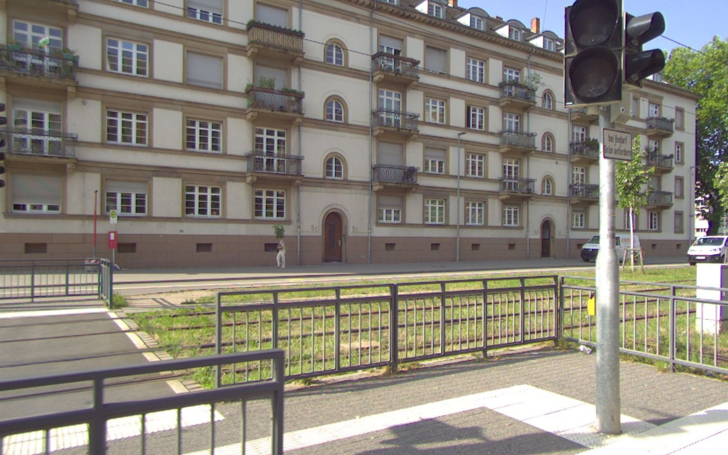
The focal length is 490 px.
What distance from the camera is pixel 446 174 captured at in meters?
33.1

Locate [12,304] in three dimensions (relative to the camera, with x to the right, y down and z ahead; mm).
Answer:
(-7088, 1496, 9450)

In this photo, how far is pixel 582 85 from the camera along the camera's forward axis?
12.4ft

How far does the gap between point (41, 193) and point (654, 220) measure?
48.9 metres

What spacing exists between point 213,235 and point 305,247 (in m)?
5.20

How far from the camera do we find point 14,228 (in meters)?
19.7

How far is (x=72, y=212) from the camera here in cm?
2091

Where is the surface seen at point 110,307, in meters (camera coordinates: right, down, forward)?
(-4.98, 1.52, 9.34)

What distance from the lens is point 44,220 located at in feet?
66.8

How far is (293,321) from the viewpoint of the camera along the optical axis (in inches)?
339

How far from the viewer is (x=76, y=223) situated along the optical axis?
21016 millimetres

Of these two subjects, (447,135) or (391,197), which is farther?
(447,135)

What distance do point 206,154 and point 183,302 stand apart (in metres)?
15.6

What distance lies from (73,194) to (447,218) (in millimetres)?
22113

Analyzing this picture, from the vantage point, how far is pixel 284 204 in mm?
26692

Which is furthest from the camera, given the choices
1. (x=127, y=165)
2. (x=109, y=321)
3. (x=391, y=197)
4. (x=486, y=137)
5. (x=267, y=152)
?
(x=486, y=137)

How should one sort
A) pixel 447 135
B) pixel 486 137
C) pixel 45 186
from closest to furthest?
pixel 45 186
pixel 447 135
pixel 486 137

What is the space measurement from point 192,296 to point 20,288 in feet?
18.4

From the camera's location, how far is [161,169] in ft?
75.5

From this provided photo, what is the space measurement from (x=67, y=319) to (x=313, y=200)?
19.9m

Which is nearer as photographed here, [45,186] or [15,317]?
[15,317]

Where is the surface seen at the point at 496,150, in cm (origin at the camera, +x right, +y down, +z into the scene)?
(934, -527, 3579)
